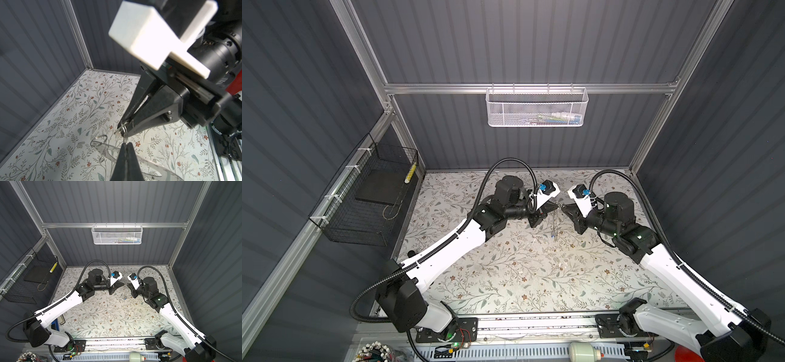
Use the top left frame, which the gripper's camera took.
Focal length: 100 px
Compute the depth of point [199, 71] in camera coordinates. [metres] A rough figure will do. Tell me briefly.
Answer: Measured from the camera, point [199, 71] is 0.09 metres away.
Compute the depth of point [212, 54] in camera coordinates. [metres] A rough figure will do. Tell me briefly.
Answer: Measured from the camera, point [212, 54] is 0.10 metres away.
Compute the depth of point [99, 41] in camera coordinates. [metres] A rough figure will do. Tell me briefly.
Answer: Measured from the camera, point [99, 41] is 0.65 metres away.
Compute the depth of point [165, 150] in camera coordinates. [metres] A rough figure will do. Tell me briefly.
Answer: Measured from the camera, point [165, 150] is 0.35 metres away.
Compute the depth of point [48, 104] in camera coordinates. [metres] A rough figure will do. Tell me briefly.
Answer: Measured from the camera, point [48, 104] is 0.56 metres away.
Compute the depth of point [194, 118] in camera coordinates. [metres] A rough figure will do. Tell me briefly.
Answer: Measured from the camera, point [194, 118] is 0.12 metres away.
